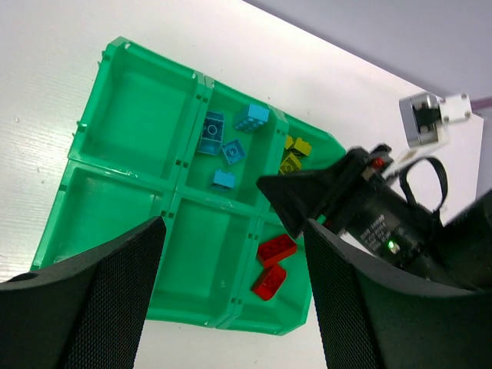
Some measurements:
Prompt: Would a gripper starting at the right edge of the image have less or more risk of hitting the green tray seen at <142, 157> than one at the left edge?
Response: less

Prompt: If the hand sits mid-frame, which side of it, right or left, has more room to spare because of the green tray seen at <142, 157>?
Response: right

